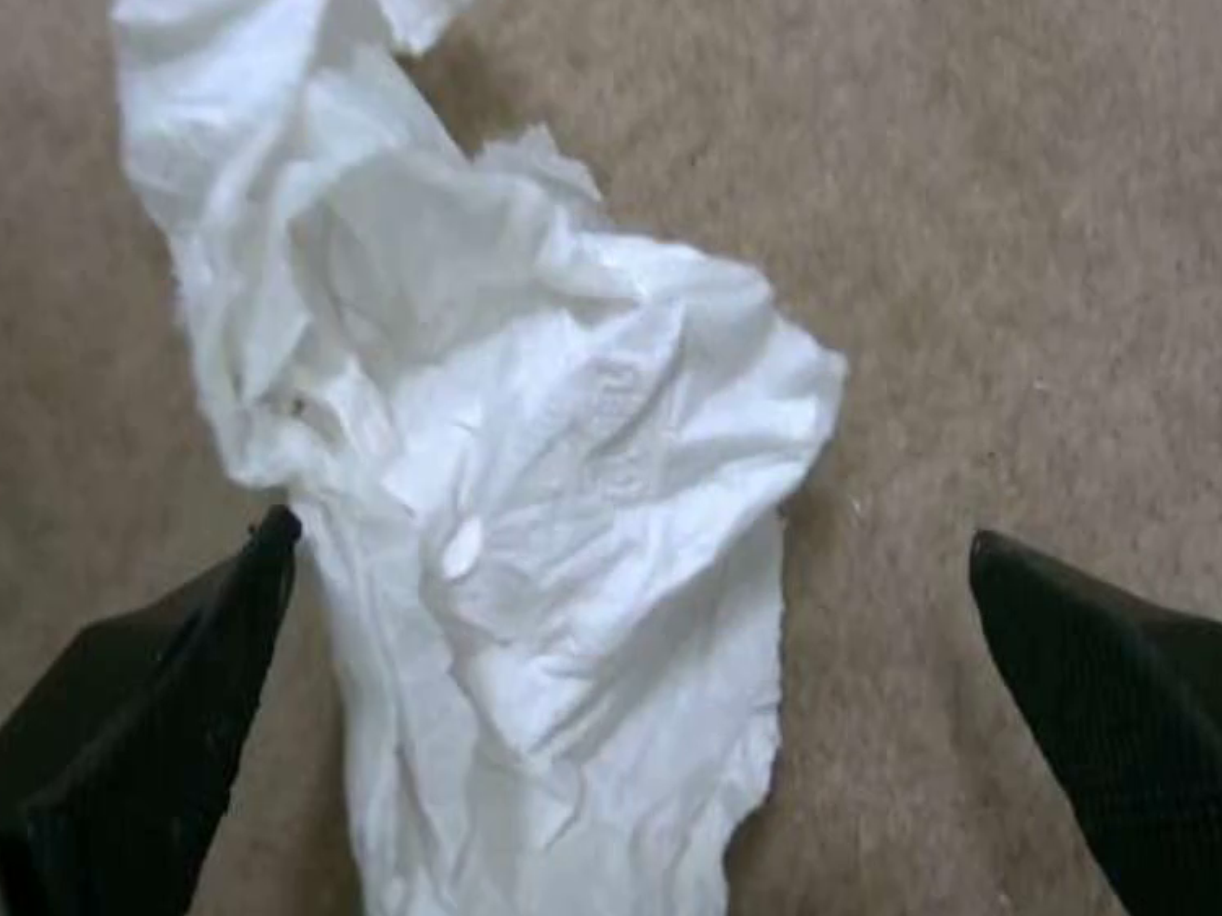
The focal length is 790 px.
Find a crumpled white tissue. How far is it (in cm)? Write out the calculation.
Location: (524, 604)
Endpoints: (315, 559), (841, 389)
Span in the image = sqrt((841 - 315)^2 + (559 - 389)^2) = 553 px
Physical span: about 8.4 cm
Depth = focal length * physical span / span in the image = 790 * 8.4 / 553 = 12.0 cm
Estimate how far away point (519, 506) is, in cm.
11.6
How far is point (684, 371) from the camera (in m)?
0.121
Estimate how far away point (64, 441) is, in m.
0.141
